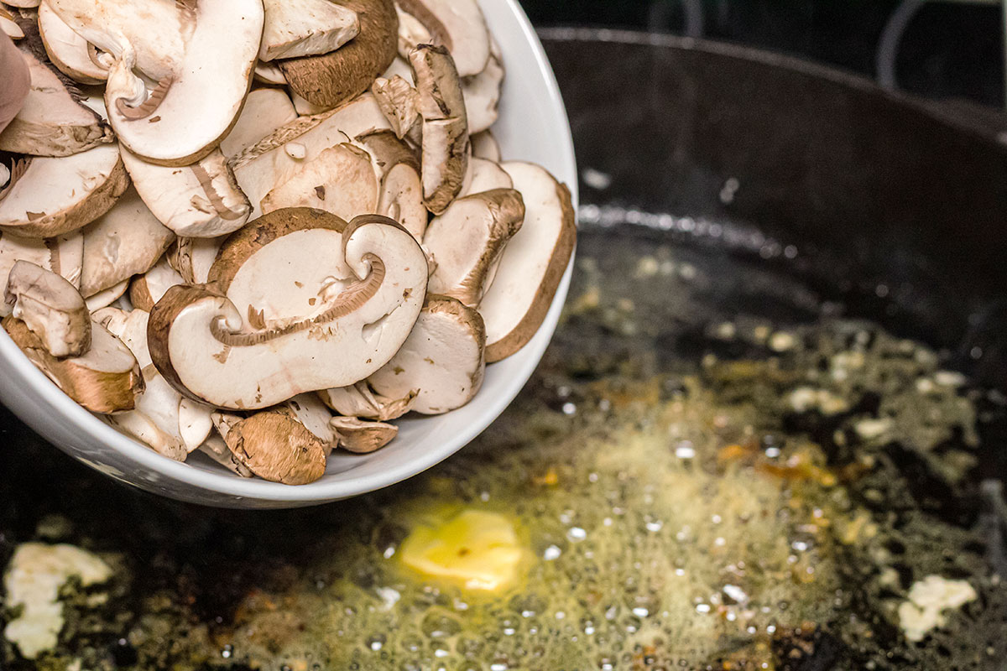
(1) Give me the range from the camera to the minced garlic piece at (931, 605).
Solution: The minced garlic piece at (931, 605) lies at roughly 306 mm from the camera.
(2) What distance is the sliced mushroom at (291, 309) from the camera at?
Solution: The estimated depth of the sliced mushroom at (291, 309) from the camera is 251 mm.
(3) The spot at pixel (955, 457) or the spot at pixel (528, 324), which one's closer?
Solution: Checking the spot at pixel (528, 324) against the spot at pixel (955, 457), the one with less depth is the spot at pixel (528, 324).
(4) Give the depth of the spot at pixel (336, 347) relative to the camera.
Solution: The range from the camera to the spot at pixel (336, 347) is 247 mm.
(5) How far off is the spot at pixel (375, 322) from whoever took this picture?
Solution: The distance between the lens and the spot at pixel (375, 322) is 249 mm.
(6) The sliced mushroom at (291, 309) to the minced garlic piece at (931, 605), how far?
Solution: The distance from the sliced mushroom at (291, 309) to the minced garlic piece at (931, 605) is 161 mm.
